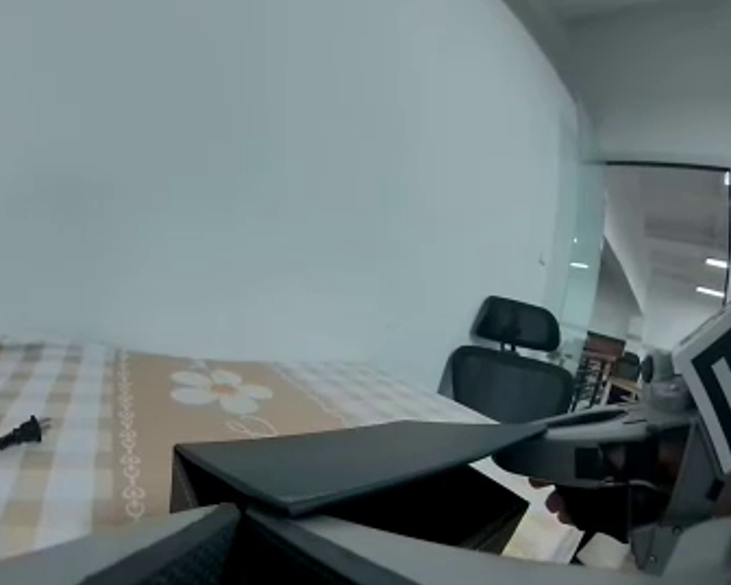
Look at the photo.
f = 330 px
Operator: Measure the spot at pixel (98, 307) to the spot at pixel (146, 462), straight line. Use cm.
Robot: I get 38.1 centimetres.
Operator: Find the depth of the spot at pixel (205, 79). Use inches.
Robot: 21.9 inches.
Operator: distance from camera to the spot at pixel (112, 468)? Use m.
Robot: The depth is 0.207 metres.
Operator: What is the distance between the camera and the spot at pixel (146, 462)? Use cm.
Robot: It's 23.8 centimetres away.
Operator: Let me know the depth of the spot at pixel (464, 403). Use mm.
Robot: It's roughly 1201 millimetres from the lens.
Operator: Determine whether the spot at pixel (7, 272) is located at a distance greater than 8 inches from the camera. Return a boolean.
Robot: true
